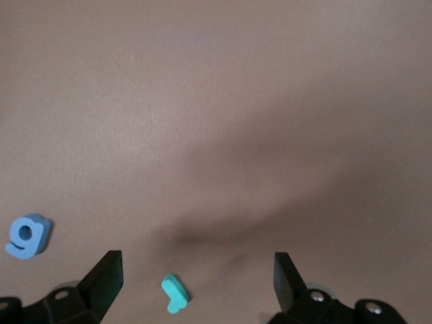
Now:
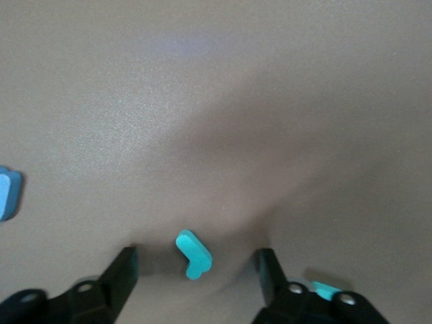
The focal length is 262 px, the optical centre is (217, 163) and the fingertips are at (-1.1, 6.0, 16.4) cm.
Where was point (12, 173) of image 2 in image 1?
[45, 221]
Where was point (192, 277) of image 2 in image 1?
[172, 312]
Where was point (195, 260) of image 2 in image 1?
[175, 300]
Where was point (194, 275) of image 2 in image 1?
[173, 310]
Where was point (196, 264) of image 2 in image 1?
[175, 302]
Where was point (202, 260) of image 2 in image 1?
[180, 300]
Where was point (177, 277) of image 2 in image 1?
[160, 310]
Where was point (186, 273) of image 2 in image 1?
[167, 308]
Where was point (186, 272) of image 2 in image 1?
[167, 307]
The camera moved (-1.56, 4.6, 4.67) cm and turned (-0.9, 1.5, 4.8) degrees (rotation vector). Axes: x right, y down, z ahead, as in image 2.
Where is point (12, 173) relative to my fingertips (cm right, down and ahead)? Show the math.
Same point in image 1: (45, 221)
Lens distortion: small
Without the rotation = (45, 221) rotated by (0.9, -1.5, -4.8) degrees = (41, 232)
Parallax in y = 232 - 173 = 59 px
Pixels from centre = 232 - 163 = 69 px
Depth = (focal length * move down - pixels from centre * move ahead) / parallax = (262 * 4.6 - 69 * 4.67) / 59 = (1205.2 - 322.23) / 59 = 882.97 / 59 = 15.0 cm
Right of the camera: about -11.9 cm
Down from the camera: about 0.6 cm
Offset = (right, down, depth) - fingertips = (-11.9, 0.6, 15.0) - (-1.1, 6.0, 16.4) = (-10.8, -5.4, -1.4) cm
Between the fingers? no
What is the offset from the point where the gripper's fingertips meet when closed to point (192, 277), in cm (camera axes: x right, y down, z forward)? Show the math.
Same point in image 1: (172, 312)
Lens distortion: small
Without the rotation = (172, 312) rotated by (0.9, -1.5, -4.8) degrees = (178, 311)
Parallax in y = 311 - 277 = 34 px
Pixels from centre = 311 - 163 = 148 px
Depth = (focal length * move down - pixels from centre * move ahead) / parallax = (262 * 4.6 - 148 * 4.67) / 34 = (1205.2 - 691.16) / 34 = 514.04 / 34 = 15.1 cm
Right of the camera = (x - centre x) * depth / focal length = (192 - 217) * 15.1 / 262 = -1.4 cm
Down from the camera = (y - centre y) * depth / focal length = (277 - 163) * 15.1 / 262 = 6.6 cm
Offset = (right, down, depth) - fingertips = (-1.4, 6.6, 15.1) - (-1.1, 6.0, 16.4) = (-0.3, 0.6, -1.3) cm
Between the fingers? yes
